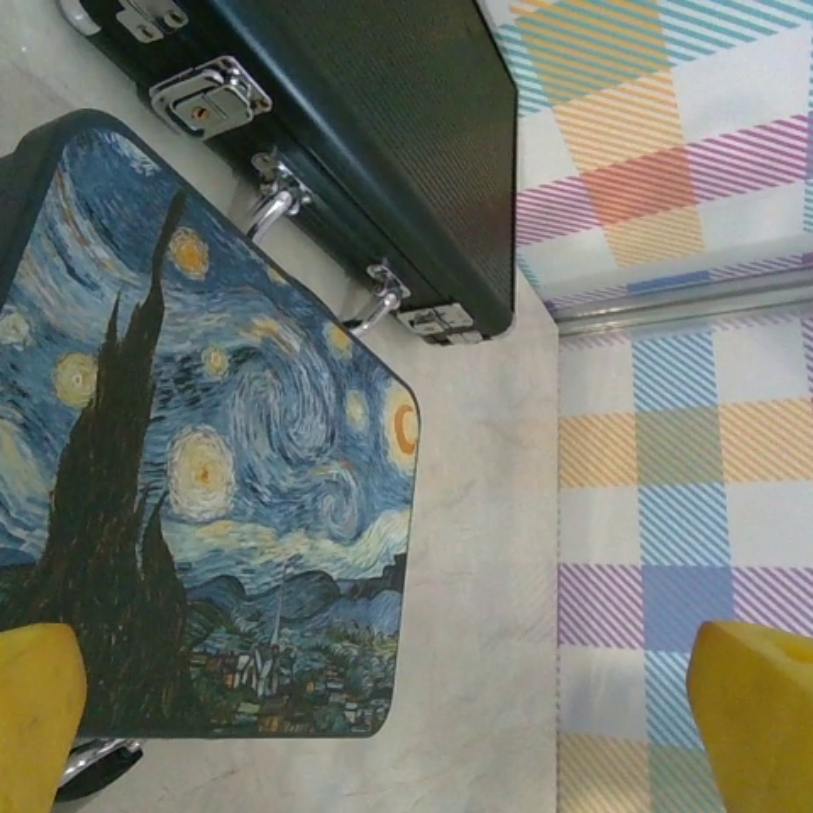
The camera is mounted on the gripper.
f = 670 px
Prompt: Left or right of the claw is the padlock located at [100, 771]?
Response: Left, judging by the image.

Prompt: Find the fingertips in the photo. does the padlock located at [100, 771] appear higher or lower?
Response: The padlock located at [100, 771] is lower in the photo.

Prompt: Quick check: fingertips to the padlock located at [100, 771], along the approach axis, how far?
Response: Looks like 5.2 centimeters.

